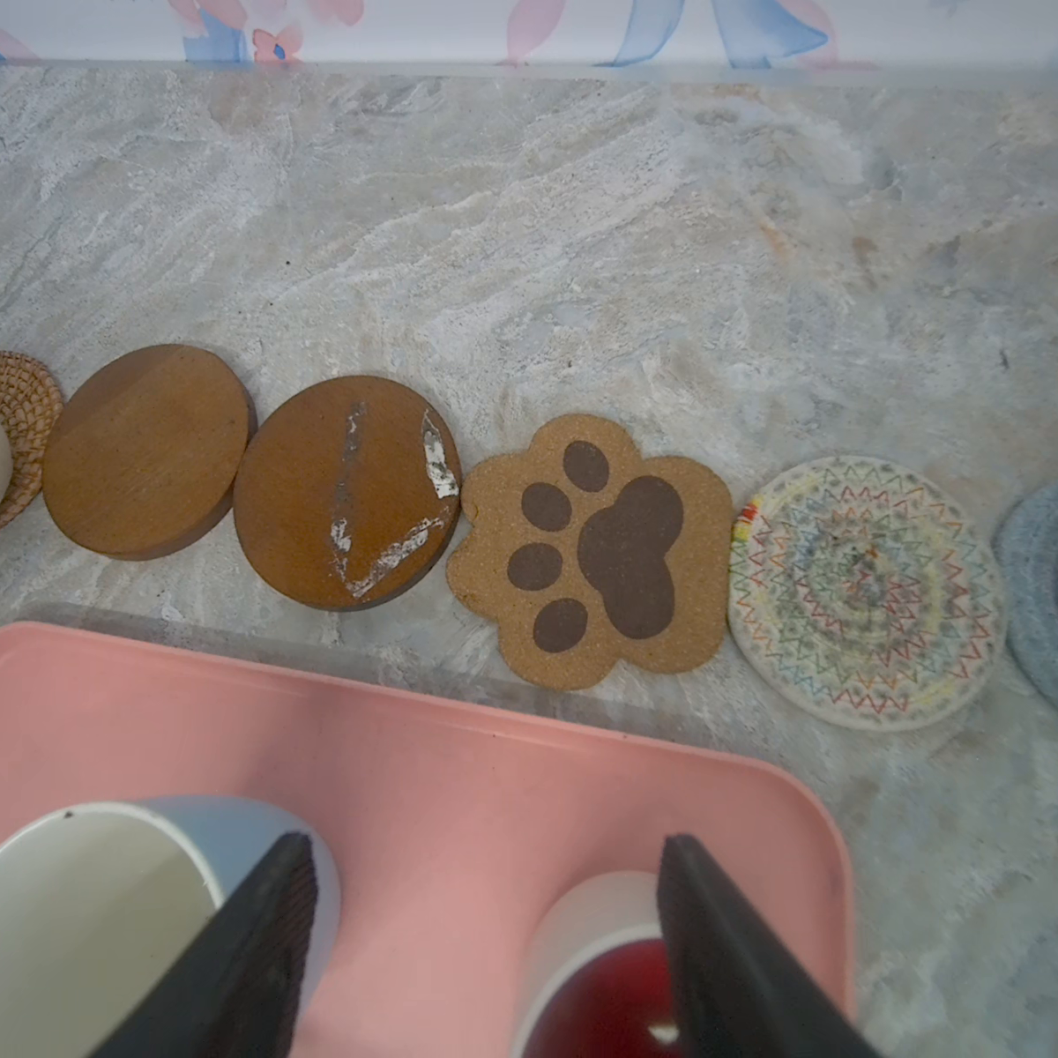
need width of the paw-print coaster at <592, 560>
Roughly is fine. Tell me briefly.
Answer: Around 12 cm, I'd say.
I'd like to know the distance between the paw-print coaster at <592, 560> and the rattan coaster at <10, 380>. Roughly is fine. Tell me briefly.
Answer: Somewhere around 34 cm.
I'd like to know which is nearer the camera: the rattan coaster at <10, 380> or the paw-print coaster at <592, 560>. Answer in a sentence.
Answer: The paw-print coaster is closest.
